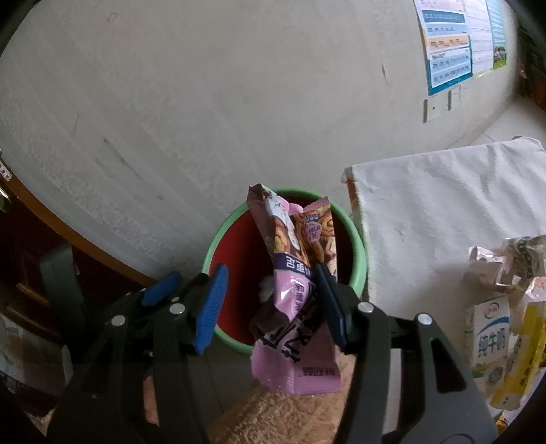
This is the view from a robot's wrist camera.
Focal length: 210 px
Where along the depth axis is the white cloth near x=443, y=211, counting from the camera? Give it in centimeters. Roughly 22.0 cm.
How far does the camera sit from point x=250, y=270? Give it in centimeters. Roughly 39.9 cm.
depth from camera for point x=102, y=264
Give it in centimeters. Roughly 34.8 cm.
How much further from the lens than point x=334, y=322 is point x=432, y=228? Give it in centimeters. Roughly 14.4 cm.
